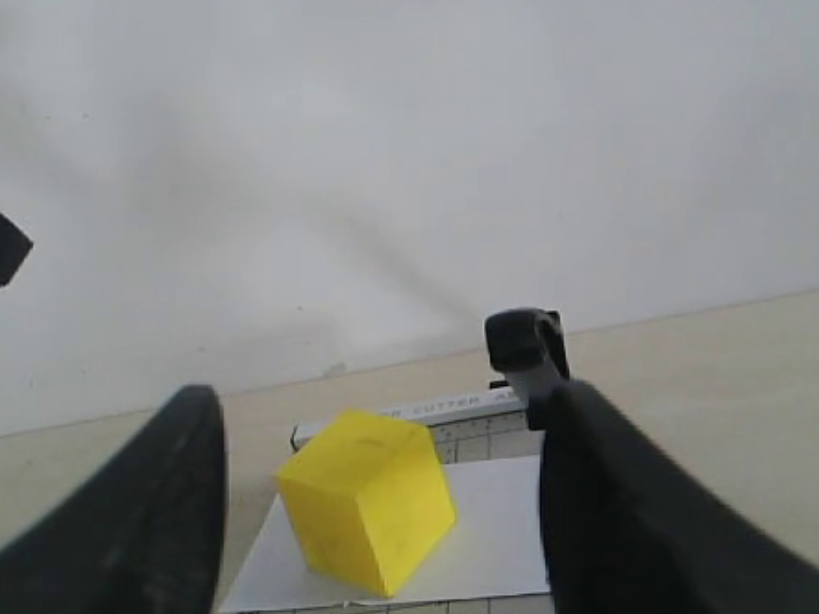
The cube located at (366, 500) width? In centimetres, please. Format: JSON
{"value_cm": 8.8}
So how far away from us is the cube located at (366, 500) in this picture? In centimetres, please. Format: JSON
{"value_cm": 44.4}
